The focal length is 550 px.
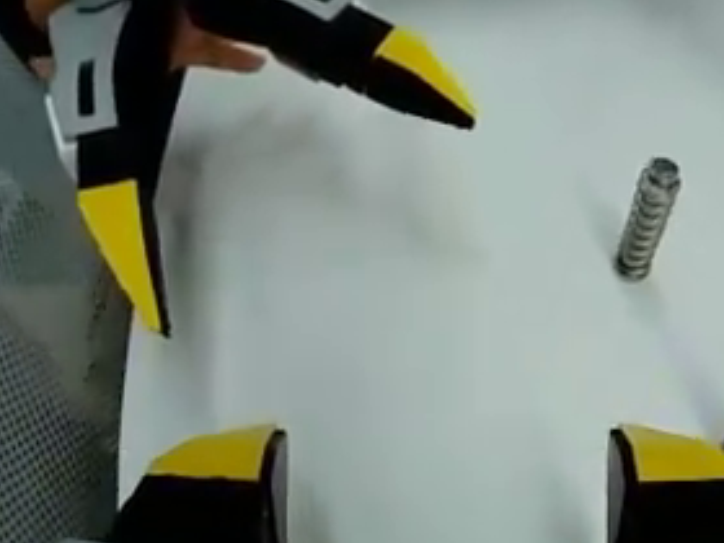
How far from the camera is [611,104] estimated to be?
28.8 cm

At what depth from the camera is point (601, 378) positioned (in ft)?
0.61

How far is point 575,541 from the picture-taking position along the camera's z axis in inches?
5.90

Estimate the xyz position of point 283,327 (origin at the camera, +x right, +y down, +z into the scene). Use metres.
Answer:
(-0.032, 0.023, 0.223)

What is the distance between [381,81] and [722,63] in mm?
276

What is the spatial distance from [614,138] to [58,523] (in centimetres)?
33.1

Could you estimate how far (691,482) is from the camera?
80mm

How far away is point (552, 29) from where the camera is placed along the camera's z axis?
35.5cm

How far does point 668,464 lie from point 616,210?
0.568ft

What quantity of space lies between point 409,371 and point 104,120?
0.14 meters

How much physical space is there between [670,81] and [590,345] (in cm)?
21.3

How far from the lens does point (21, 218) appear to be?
230mm

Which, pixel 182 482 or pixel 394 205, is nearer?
pixel 182 482

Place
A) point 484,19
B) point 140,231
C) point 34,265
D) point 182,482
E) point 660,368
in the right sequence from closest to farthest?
point 182,482 → point 140,231 → point 660,368 → point 34,265 → point 484,19

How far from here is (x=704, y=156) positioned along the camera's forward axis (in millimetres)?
249

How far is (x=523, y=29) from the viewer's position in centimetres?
35.7

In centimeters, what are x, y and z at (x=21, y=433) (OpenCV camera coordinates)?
(-14.6, 7.3, 19.5)

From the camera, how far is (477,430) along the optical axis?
18.2 centimetres

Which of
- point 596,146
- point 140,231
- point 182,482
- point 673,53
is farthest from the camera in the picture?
point 673,53

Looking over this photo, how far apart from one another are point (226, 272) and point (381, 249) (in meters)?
0.07

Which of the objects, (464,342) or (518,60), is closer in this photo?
(464,342)

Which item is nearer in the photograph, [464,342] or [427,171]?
[464,342]

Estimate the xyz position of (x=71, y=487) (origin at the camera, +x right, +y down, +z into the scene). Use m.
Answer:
(-0.131, 0.099, 0.207)
